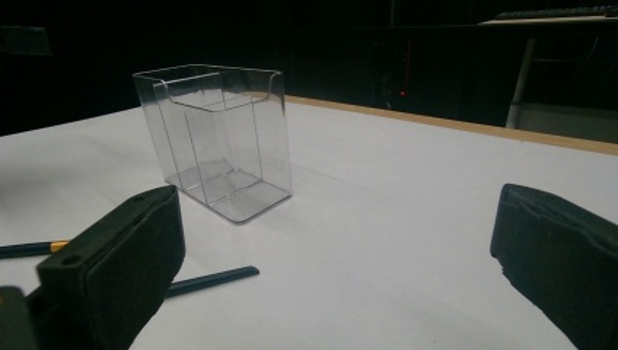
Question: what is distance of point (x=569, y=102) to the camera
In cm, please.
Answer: Approximately 136.5 cm.

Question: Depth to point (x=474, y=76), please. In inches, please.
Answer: I'd say 58.5 in.

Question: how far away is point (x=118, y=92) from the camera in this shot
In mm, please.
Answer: It's about 1013 mm away.

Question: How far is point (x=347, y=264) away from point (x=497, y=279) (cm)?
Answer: 8.4 cm

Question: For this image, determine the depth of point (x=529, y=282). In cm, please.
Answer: Close to 7.3 cm.

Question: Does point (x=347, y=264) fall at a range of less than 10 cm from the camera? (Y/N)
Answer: N

